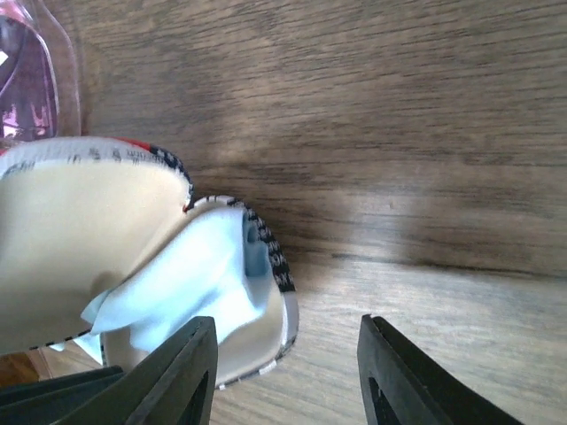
Of the surface at (302, 173) and the surface at (396, 405), the one with the larger depth is the surface at (302, 173).
The camera's distance to the surface at (231, 255) comes out to 10.5 cm.
Straight-line distance, the surface at (231, 255) to the surface at (423, 42): 7.6 cm.
Of the surface at (64, 396) and the surface at (423, 42), the more remote from the camera is the surface at (64, 396).
The range from the camera to the surface at (462, 84) is 8.2 cm.
The camera depth at the surface at (182, 384) is 7.2 cm.
